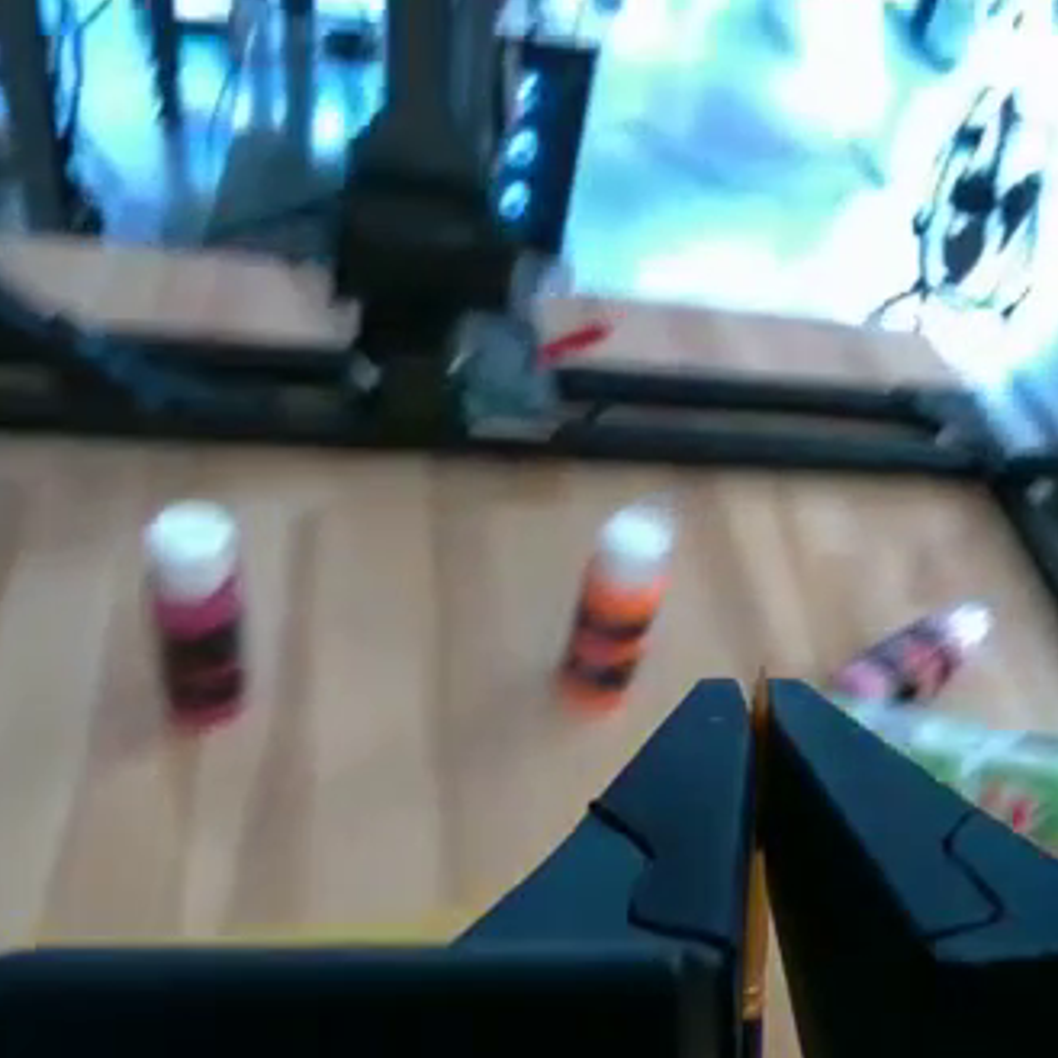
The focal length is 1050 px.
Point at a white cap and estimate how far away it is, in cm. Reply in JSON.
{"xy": [188, 541], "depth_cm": 36.8}
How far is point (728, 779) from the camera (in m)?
0.081
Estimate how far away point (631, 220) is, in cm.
256.0
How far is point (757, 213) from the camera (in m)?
2.734
